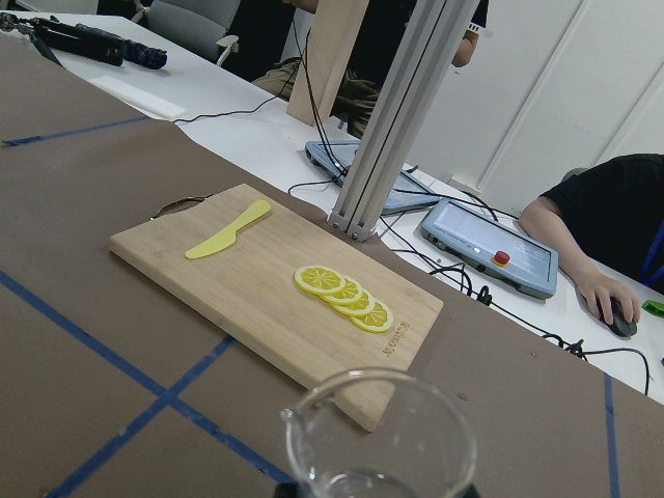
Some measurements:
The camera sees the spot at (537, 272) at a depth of 100 cm.
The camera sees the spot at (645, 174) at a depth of 119 cm.
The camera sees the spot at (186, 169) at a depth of 71 cm.
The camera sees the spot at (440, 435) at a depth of 46 cm.
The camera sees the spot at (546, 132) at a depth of 231 cm.
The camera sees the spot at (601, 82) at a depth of 214 cm.
